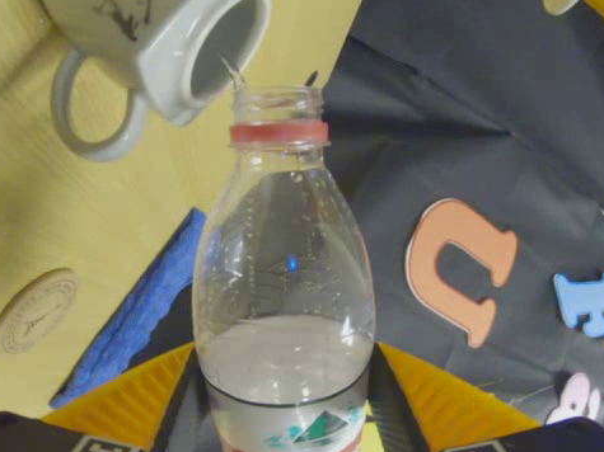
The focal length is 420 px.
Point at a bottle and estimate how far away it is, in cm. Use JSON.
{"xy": [282, 296], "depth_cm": 11.1}
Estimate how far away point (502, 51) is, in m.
0.730
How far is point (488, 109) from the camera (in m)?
0.816
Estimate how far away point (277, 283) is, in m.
0.111
